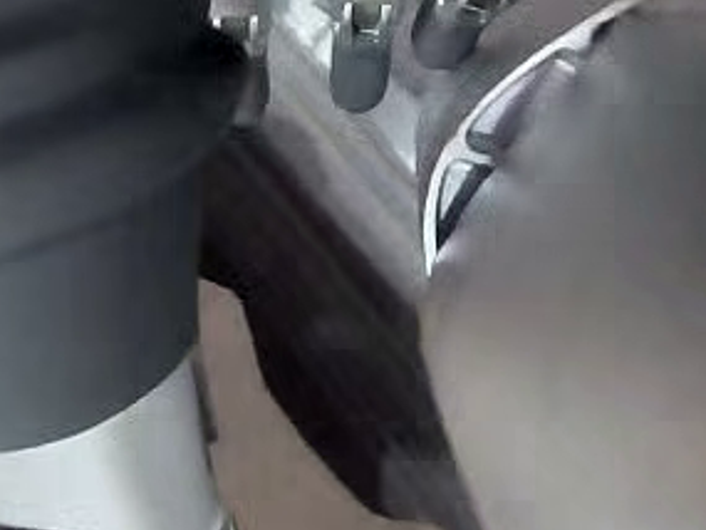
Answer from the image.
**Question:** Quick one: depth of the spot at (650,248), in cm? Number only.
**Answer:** 8.9

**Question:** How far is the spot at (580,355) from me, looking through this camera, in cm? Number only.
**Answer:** 9.1

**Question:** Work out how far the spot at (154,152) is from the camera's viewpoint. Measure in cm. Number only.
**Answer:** 5.5

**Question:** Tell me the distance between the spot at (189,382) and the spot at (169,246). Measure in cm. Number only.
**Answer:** 1.4

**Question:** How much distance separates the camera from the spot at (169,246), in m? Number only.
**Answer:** 0.062

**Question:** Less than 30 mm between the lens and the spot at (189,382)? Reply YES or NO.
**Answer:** NO.

